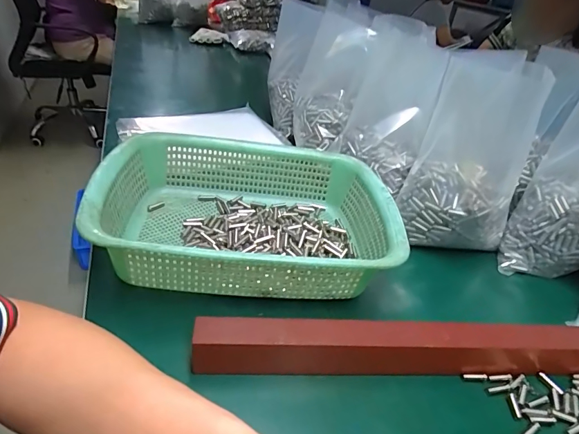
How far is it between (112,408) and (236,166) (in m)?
0.327

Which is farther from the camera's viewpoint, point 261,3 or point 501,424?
point 261,3

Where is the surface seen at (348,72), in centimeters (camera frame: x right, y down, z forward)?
(9.1, -22.1, 59.8)

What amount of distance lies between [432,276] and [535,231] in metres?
0.127

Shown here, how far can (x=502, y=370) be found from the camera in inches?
13.38

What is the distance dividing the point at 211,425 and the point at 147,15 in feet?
5.001

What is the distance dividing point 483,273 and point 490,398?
7.59 inches

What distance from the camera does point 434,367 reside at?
1.095ft

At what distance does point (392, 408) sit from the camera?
0.994 feet

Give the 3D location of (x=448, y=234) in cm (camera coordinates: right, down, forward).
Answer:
(18.7, 2.1, 46.2)

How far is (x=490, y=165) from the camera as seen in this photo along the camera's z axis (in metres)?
0.497

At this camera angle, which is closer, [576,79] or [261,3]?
[576,79]

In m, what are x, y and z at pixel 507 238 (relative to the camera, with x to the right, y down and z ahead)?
(0.269, 0.026, 0.485)

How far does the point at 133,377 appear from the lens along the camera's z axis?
23.3cm

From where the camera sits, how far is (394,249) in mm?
360

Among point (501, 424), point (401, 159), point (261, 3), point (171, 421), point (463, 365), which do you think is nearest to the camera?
point (171, 421)

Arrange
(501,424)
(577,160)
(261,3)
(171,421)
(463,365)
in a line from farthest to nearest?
1. (261,3)
2. (577,160)
3. (463,365)
4. (501,424)
5. (171,421)

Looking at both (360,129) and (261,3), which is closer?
(360,129)

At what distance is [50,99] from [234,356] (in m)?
2.275

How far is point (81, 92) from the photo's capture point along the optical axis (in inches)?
85.24

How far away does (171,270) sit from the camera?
338mm

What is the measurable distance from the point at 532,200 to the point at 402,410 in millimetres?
311

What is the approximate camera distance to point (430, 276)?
19.22 inches
